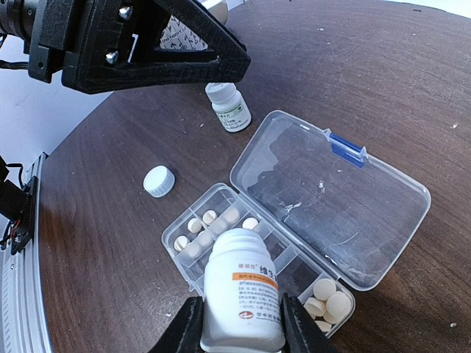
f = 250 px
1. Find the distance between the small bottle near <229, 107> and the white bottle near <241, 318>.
181 millimeters
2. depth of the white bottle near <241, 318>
75 millimeters
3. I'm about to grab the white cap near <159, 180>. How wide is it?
28 millimeters
